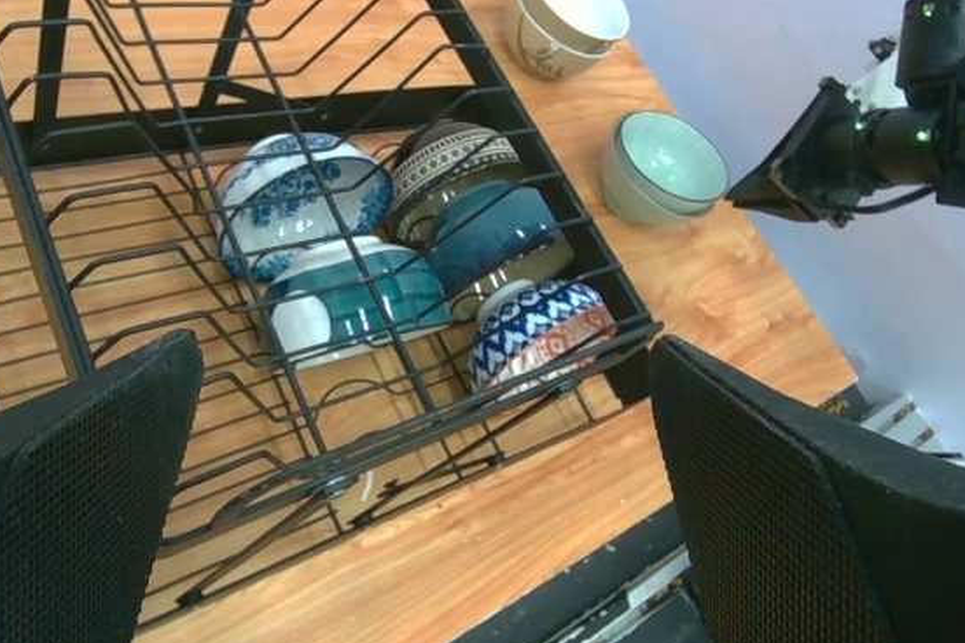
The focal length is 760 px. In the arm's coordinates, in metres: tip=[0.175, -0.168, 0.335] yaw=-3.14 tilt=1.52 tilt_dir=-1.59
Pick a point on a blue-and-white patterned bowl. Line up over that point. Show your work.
Blue-and-white patterned bowl: at (542, 318)
Spot straight below the gripper: (152, 627)
Gap right in the image ≈ 0.177 m
Gap up in the image ≈ 0.174 m
Image right, in the arm's axes = (cos(yaw), sin(yaw)) = (cos(-3.14), sin(-3.14)) = (-1.000, -0.002)
Image up, in the arm's axes = (-sin(yaw), cos(yaw)) = (0.002, -1.000)
Move = gap right * image right + gap up * image up = 0.177 * (-1.000, -0.002) + 0.174 * (0.002, -1.000) = (-0.177, -0.174) m
Goal = tip + move = (0.175, -0.168) + (-0.177, -0.174) = (-0.002, -0.342) m
Length of the move = sqrt((-0.177)^2 + (-0.174)^2) = 0.248 m
Lined up before the move (within 0.02 m)? 0.248 >= 0.02, so no
